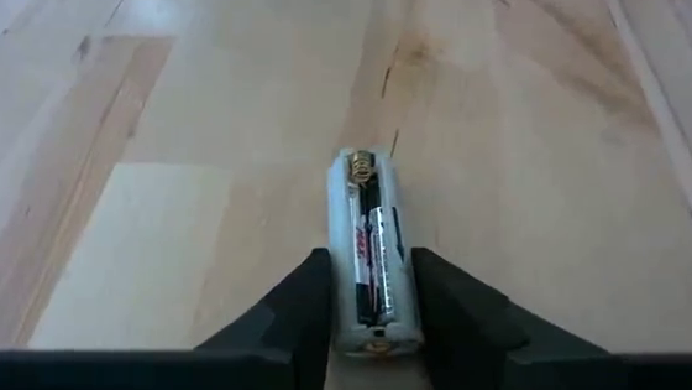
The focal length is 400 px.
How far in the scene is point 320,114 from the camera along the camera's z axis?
14.6cm

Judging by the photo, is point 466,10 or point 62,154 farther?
point 466,10

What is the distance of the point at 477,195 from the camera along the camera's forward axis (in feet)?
0.409

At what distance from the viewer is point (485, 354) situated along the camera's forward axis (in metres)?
0.063

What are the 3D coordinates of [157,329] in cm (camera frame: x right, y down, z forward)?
(-5.2, 3.7, 10.7)

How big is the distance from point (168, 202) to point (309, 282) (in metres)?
0.070

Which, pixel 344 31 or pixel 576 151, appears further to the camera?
pixel 344 31

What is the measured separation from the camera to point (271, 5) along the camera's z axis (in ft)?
0.604

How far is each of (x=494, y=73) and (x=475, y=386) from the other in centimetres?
12.0

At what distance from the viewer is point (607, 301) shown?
106 millimetres

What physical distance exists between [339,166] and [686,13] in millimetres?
160

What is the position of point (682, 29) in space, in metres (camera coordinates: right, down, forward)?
(0.131, -0.065, 0.159)

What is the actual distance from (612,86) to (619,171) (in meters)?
0.038

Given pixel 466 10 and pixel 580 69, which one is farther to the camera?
pixel 466 10

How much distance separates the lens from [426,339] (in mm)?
90

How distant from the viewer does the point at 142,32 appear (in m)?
0.179

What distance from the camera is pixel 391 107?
146 mm
